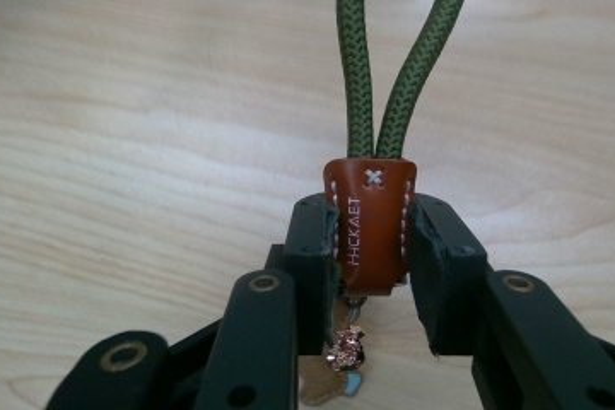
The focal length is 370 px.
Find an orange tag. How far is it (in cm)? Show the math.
Pixel: (368, 183)
Edges: (369, 159), (369, 294)
Size in pixels = 294 - 159 = 135 px
True size ≈ 3.4 cm
Distance = focal length · true size / size in pixels = 370 · 3.4 / 135 = 9.3 cm
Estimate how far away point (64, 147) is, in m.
0.17
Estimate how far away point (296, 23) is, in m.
0.19
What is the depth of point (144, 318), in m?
0.16
